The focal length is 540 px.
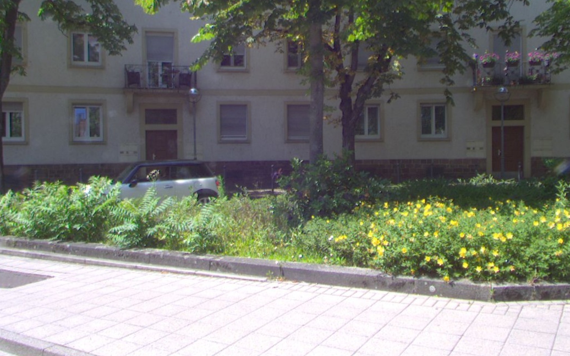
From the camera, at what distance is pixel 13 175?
69.4 ft

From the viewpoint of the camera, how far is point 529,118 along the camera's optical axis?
23805 millimetres

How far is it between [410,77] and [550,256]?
20192 mm

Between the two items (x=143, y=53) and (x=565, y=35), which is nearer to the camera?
(x=565, y=35)

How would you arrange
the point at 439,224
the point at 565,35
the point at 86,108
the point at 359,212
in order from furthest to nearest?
the point at 86,108
the point at 565,35
the point at 359,212
the point at 439,224

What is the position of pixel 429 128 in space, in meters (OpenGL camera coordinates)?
(6.62, 2.19, -25.05)

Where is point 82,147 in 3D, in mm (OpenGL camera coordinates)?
(-8431, 1207, -22172)

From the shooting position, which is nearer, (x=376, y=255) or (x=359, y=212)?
(x=376, y=255)

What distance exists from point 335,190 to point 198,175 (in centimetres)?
591

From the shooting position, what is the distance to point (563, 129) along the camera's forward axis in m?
23.5

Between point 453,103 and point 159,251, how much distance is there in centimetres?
1614

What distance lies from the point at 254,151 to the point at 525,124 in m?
11.8

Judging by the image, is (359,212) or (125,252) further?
(359,212)

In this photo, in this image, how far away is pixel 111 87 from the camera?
885 inches

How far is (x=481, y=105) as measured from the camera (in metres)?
23.5

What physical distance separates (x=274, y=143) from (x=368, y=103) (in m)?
4.61

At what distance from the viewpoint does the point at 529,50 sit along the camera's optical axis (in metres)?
23.7

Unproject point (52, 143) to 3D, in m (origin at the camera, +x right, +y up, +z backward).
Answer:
(-9.49, 1.34, -21.72)

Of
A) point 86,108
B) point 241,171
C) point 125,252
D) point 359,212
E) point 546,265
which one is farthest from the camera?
point 241,171

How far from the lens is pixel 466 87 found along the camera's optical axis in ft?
79.1

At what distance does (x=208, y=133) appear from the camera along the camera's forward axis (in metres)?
23.7

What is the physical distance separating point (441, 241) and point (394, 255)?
47 cm

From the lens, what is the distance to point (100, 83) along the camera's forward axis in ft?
73.2
